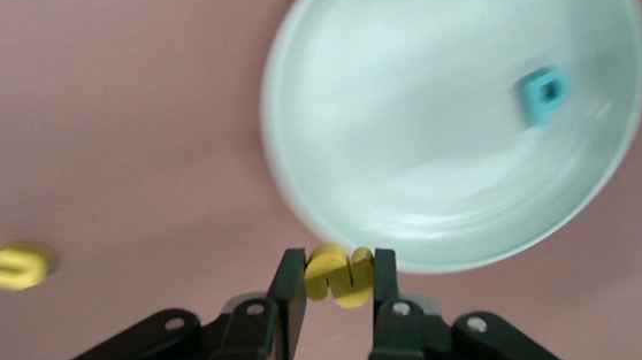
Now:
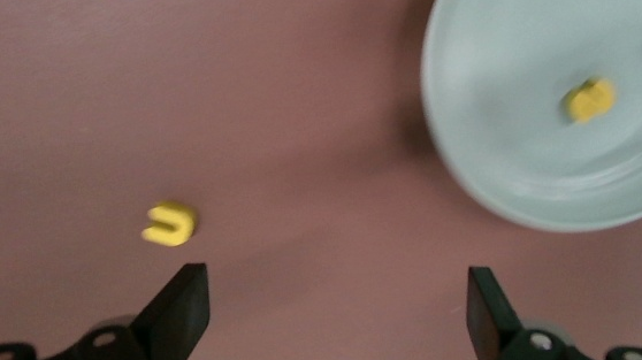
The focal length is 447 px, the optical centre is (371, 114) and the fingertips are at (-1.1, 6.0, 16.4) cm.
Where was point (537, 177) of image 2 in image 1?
[407, 216]
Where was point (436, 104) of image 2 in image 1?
[281, 135]
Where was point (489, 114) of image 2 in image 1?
[347, 151]
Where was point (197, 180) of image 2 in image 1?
[48, 221]
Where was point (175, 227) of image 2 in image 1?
[23, 270]
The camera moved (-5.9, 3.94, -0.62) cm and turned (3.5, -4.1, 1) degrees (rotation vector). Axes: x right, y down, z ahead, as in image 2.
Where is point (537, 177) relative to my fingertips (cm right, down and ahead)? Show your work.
Same point in image 1: (407, 216)
Lens distortion: small
Corrected for the turn = (407, 216) rotated by (-3.5, 4.1, -1) degrees = (442, 245)
Disparity in x = 442 - 537 = -95 px
Pixels from centre = 442 - 371 = 71 px
Depth = (focal length * move right - pixels from centre * move ahead) / disparity = (447 * (-5.9) - 71 * (-0.62)) / (-95) = (-2637.3 - (-44.02)) / (-95) = -2593.28 / (-95) = 27.3 cm
Right of the camera = (x - centre x) * depth / focal length = (537 - 371) * 27.3 / 447 = 10.1 cm
Down from the camera = (y - centre y) * depth / focal length = (177 - 114) * 27.3 / 447 = 3.8 cm
Offset = (right, down, depth) - fingertips = (10.1, 3.8, 27.3) - (-1.1, 6.0, 16.4) = (11.2, -2.2, 10.9) cm
Between the fingers? no
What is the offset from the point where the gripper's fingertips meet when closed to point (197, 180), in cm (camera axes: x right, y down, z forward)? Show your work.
Same point in image 1: (48, 221)
Lens distortion: small
Corrected for the turn = (48, 221) rotated by (-3.5, 4.1, -1) degrees = (92, 250)
Disparity in x = 92 - 197 = -105 px
Pixels from centre = 92 - 371 = -279 px
Depth = (focal length * move right - pixels from centre * move ahead) / disparity = (447 * (-5.9) - (-279) * (-0.62)) / (-105) = (-2637.3 - 172.98) / (-105) = -2810.28 / (-105) = 26.8 cm
Right of the camera = (x - centre x) * depth / focal length = (197 - 371) * 26.8 / 447 = -10.4 cm
Down from the camera = (y - centre y) * depth / focal length = (180 - 114) * 26.8 / 447 = 4.0 cm
Offset = (right, down, depth) - fingertips = (-10.4, 4.0, 26.8) - (-1.1, 6.0, 16.4) = (-9.3, -2.0, 10.4) cm
Between the fingers? no
